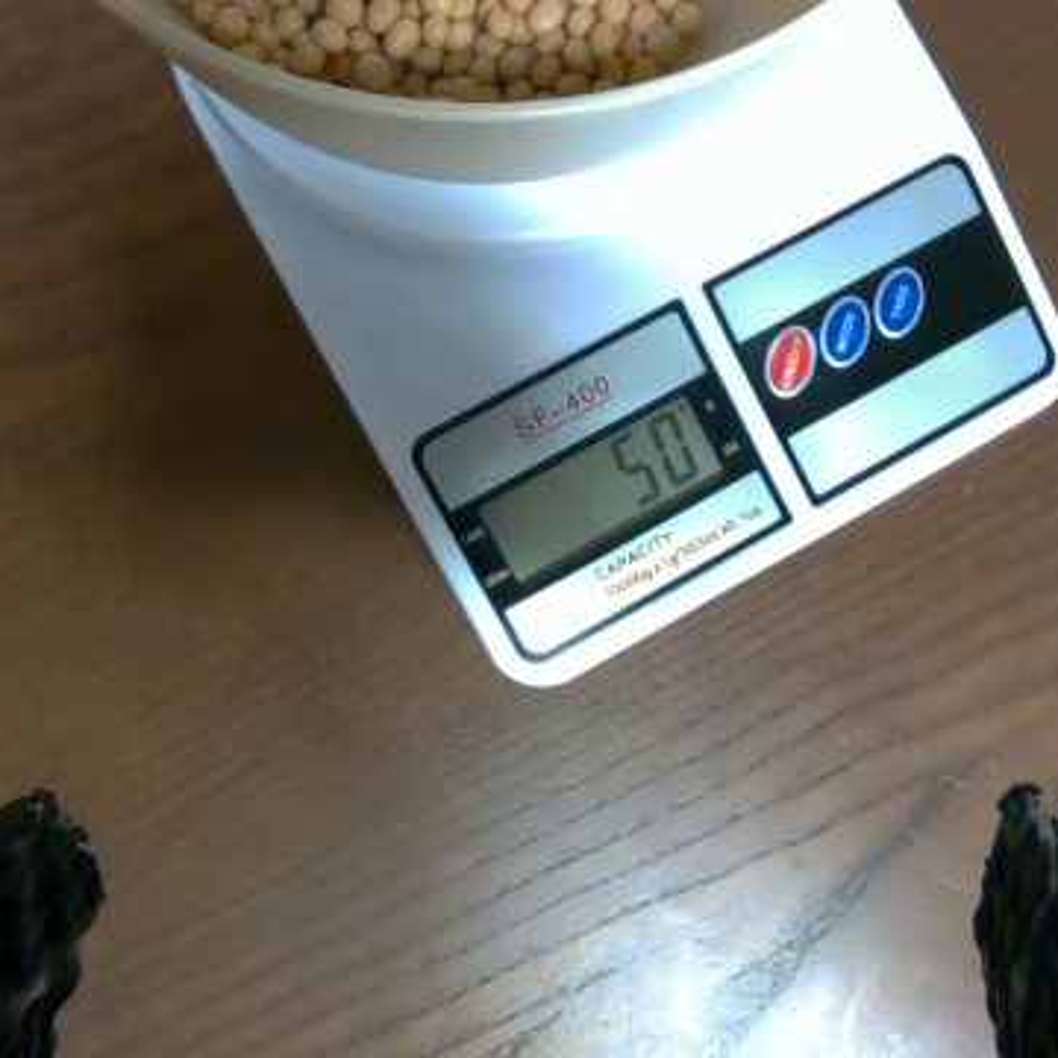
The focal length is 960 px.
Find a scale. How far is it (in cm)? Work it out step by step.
Pixel: (671, 348)
Endpoints: (347, 392), (935, 70)
Span in pixels = sqrt((935 - 347)^2 + (392 - 70)^2) = 670 px
Real span ≈ 15.3 cm
Distance = focal length * real span / span in pixels = 960 * 15.3 / 670 = 21.9 cm
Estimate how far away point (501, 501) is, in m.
0.210
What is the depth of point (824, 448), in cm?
21.7
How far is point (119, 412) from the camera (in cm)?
21.2
